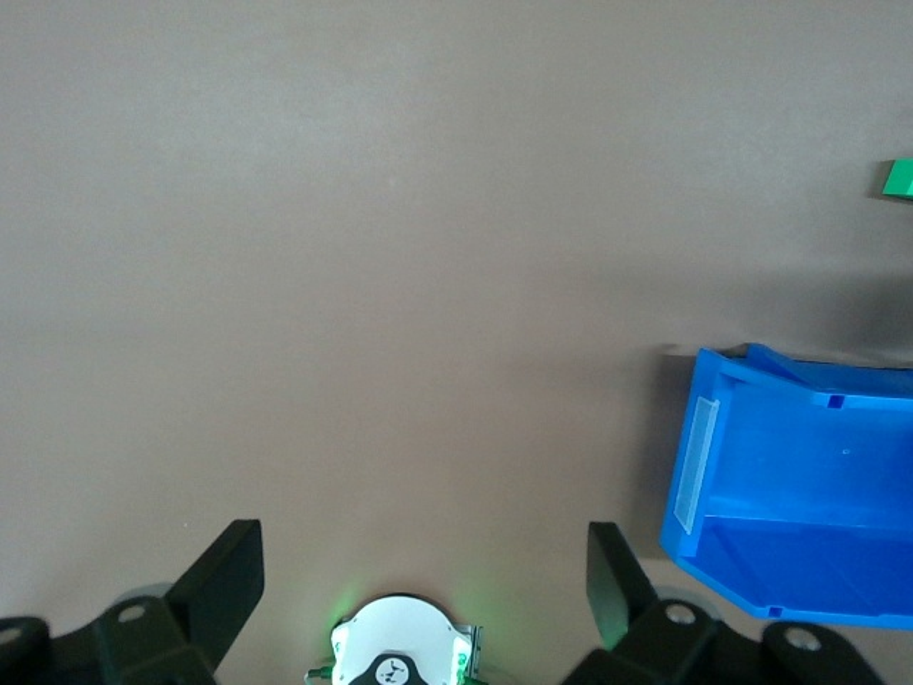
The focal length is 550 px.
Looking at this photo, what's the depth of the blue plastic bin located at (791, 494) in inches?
25.2
